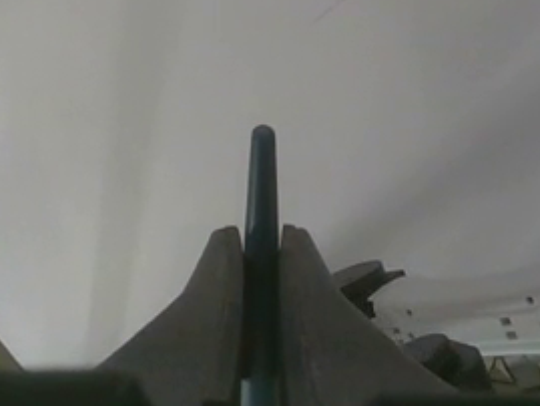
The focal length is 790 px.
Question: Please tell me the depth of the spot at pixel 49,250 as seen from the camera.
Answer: 98.2 centimetres or so.

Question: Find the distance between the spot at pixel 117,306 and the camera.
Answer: The camera is 101.8 centimetres from the spot at pixel 117,306.

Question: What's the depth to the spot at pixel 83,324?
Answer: Somewhere near 104.6 centimetres.

